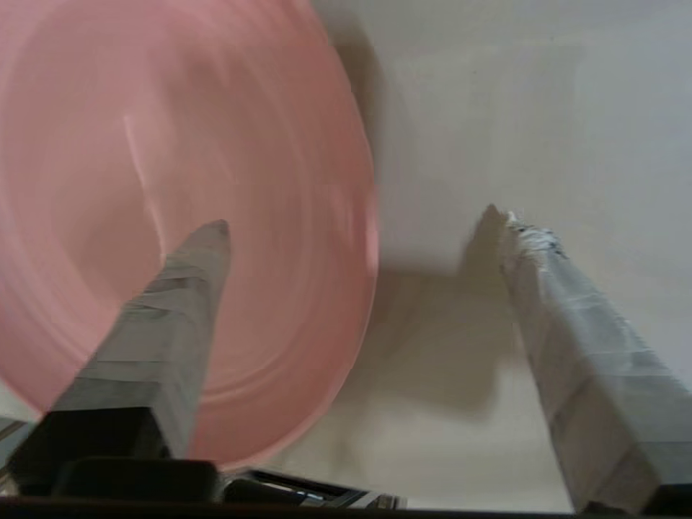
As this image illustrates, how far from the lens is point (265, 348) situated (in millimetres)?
170

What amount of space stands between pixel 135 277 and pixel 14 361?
59 millimetres

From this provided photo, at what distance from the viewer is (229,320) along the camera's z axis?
0.176 meters

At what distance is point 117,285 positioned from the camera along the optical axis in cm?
19.6

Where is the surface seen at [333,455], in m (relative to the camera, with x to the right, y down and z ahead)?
(-0.005, 0.079, 0.184)

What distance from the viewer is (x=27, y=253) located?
19.3cm

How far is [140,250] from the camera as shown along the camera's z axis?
187mm

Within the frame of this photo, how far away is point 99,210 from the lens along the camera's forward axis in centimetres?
18.6

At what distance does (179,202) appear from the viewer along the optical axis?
17.8 cm

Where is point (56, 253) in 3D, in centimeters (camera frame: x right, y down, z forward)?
(-12.5, -0.3, 19.5)

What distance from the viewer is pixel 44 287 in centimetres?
19.5

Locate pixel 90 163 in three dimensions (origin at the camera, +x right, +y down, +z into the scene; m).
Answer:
(-0.103, -0.038, 0.181)

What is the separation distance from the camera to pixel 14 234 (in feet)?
0.625
